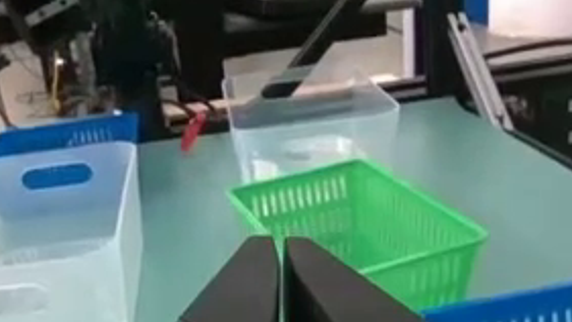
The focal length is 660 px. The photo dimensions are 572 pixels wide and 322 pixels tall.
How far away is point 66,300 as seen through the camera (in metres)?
0.431

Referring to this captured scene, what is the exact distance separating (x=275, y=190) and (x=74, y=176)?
0.736 ft

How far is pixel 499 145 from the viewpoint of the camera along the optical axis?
778mm

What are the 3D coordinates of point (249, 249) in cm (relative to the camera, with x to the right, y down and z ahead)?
(-0.6, 1.3, 9.9)

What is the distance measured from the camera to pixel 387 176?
0.534 metres

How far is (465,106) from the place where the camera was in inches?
38.00

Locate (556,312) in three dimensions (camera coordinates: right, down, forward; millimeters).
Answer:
(140, 79, 359)

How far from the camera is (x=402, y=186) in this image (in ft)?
1.693

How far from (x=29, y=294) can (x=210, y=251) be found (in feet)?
0.696

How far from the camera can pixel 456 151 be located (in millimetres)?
770

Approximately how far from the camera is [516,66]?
3.254ft

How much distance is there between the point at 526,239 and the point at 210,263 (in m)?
0.274

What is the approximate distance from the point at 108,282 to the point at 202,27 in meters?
0.666

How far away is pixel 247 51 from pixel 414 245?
65.8 centimetres

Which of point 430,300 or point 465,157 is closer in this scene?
point 430,300

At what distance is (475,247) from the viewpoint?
429 millimetres

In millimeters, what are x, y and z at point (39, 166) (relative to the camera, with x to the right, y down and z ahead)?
(-246, 5, 636)

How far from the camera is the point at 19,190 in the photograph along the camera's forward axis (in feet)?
2.101

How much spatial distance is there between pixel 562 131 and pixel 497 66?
13.3 centimetres
